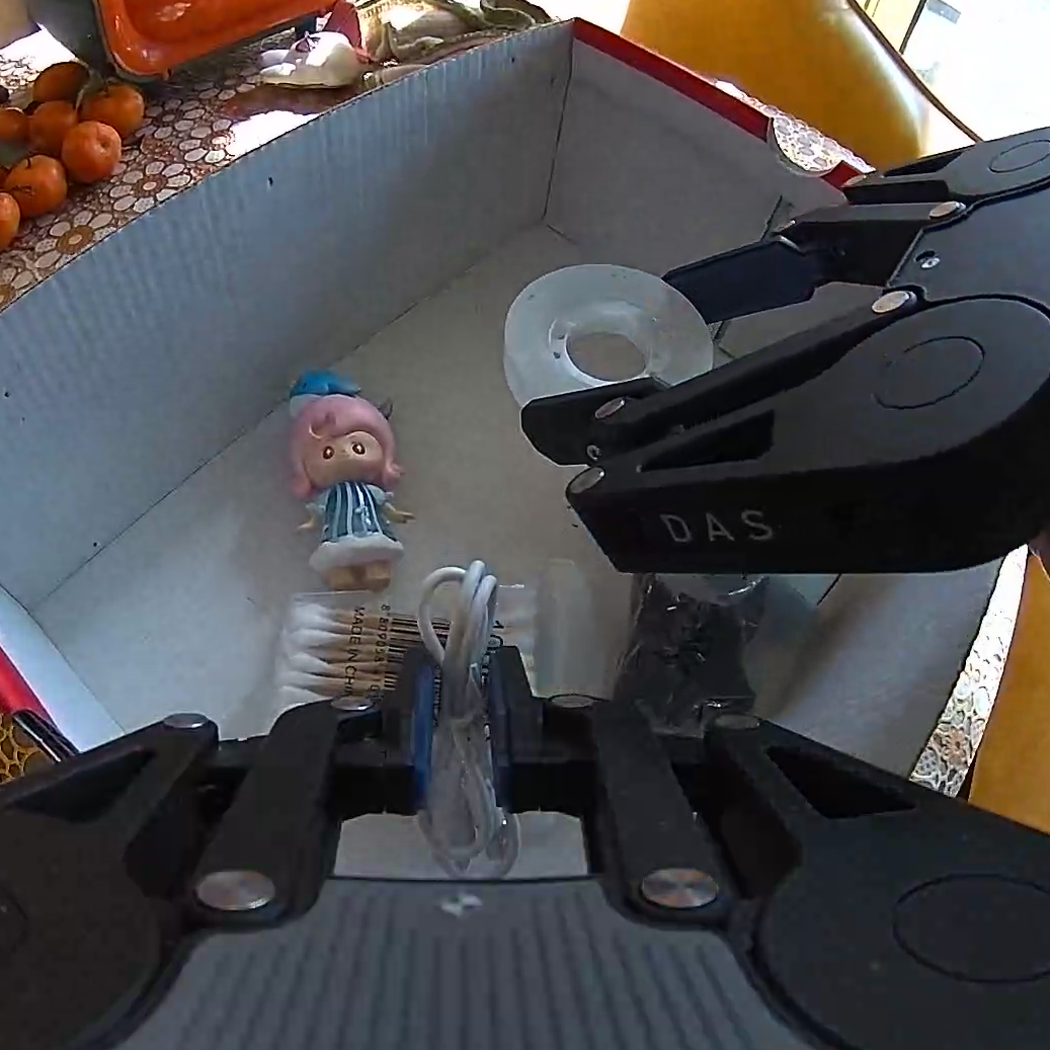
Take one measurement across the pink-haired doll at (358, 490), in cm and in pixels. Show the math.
Physical span ≈ 2.9 cm
Edge pixels: (308, 503), (396, 481)
Apparent span = √((396 − 308)² + (503 − 481)²) = 91 px
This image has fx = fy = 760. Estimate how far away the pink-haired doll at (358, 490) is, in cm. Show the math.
Depth = focal length × physical span / apparent span = 760 × 2.9 / 91 = 24.2 cm
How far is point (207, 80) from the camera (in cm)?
40.0
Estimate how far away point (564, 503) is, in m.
0.262
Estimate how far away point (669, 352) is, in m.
0.207
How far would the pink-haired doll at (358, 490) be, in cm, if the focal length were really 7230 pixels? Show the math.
Depth = focal length × physical span / apparent span = 7230 × 2.9 / 91 = 230.4 cm
